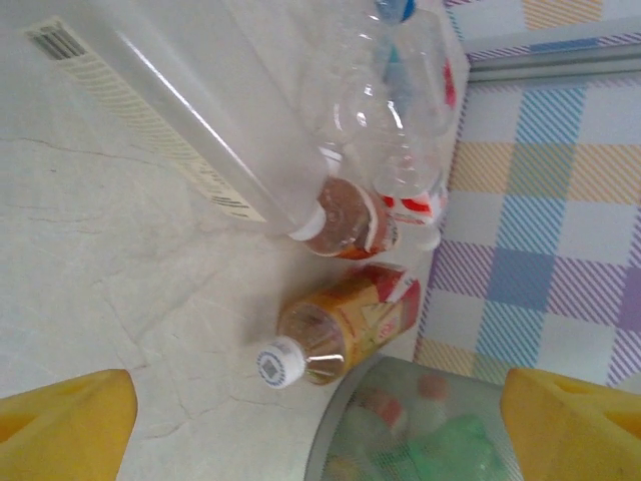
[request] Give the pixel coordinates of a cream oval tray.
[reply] cream oval tray not found
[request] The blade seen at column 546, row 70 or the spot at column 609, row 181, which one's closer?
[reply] blade not found
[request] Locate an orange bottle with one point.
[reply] column 346, row 331
